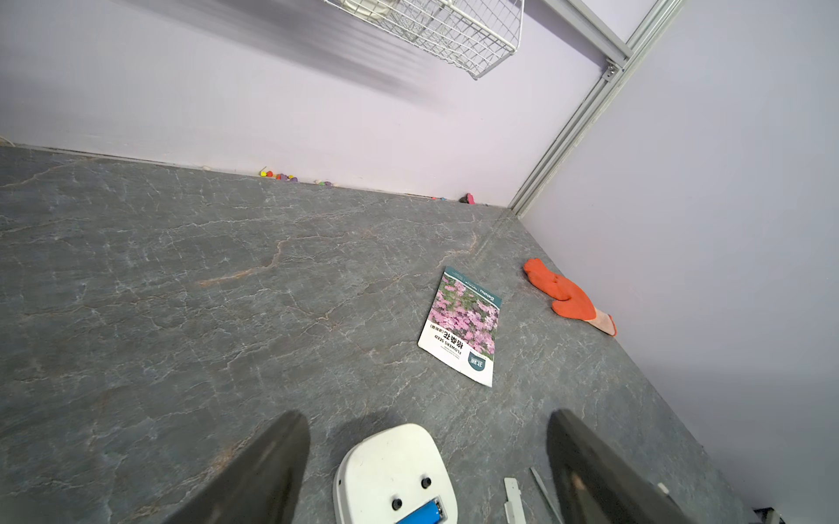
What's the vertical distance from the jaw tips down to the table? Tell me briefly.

To bring its tips level with the table, the hand must descend 8.5 in.

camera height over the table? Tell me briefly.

The lens's height over the table is 12.1 in.

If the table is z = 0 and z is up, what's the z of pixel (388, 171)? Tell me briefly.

Relative to the table, the height of pixel (388, 171) is 0.9 in.

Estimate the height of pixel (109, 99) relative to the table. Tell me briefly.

Relative to the table, the height of pixel (109, 99) is 1.7 in.

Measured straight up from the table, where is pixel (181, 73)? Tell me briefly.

Relative to the table, the height of pixel (181, 73) is 3.8 in.

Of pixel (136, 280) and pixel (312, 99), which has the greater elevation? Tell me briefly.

The one that's higher is pixel (312, 99).

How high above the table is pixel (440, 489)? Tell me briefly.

Pixel (440, 489) is 1.5 in above the table.

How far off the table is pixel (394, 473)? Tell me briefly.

Measured up from the table, pixel (394, 473) is at 1.6 in.

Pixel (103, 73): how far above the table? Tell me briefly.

Relative to the table, the height of pixel (103, 73) is 2.9 in.

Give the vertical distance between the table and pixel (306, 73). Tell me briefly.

Measured up from the table, pixel (306, 73) is at 5.6 in.

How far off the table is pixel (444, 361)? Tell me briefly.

Relative to the table, the height of pixel (444, 361) is 0.0 in.

